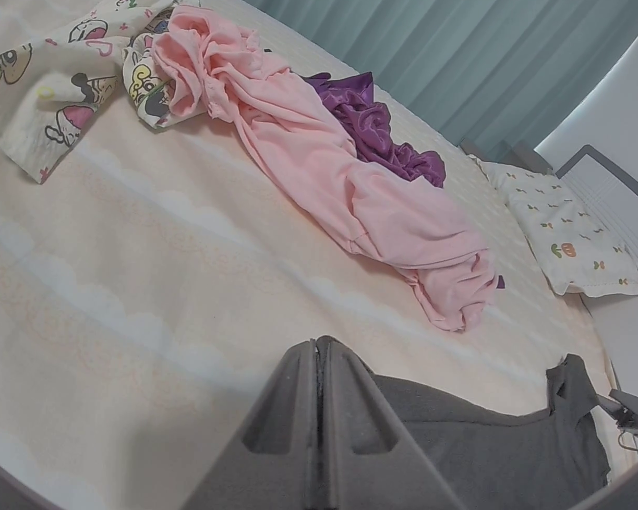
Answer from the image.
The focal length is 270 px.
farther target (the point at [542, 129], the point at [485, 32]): The point at [542, 129]
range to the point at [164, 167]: 17 centimetres
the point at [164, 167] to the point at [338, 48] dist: 130 centimetres
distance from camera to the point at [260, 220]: 19 centimetres
